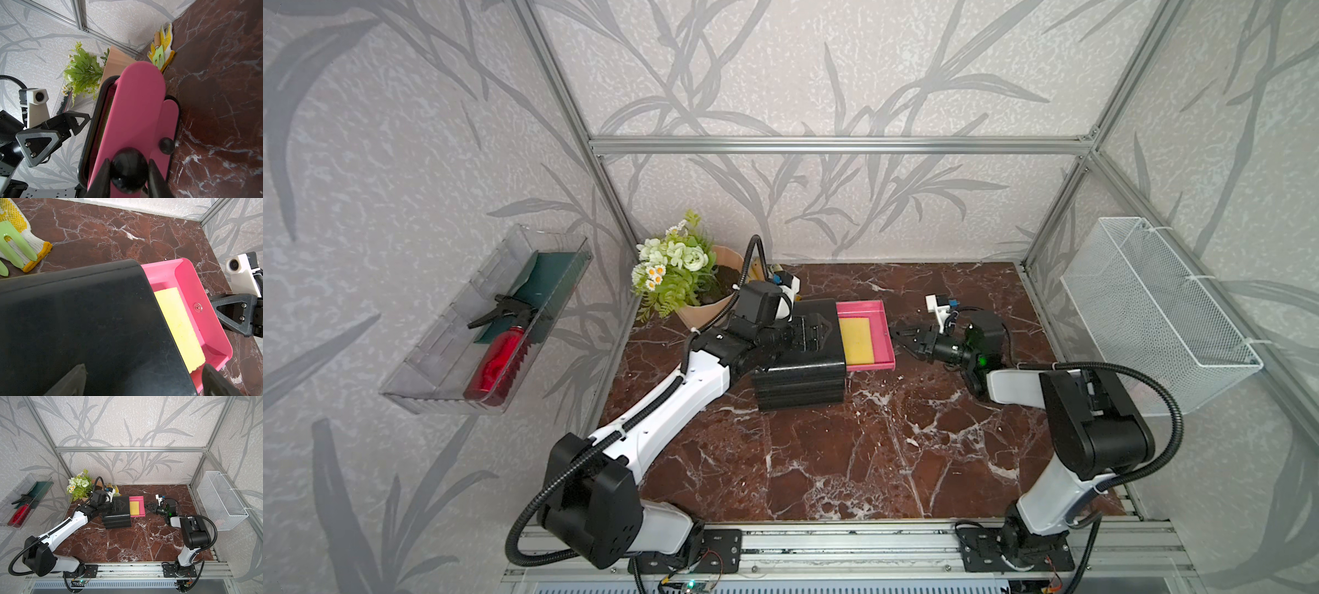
**How big is the gap between the gripper tips and the yellow sponge @ [179, 326]? Tell me briefly.**
Distance is 146 mm.

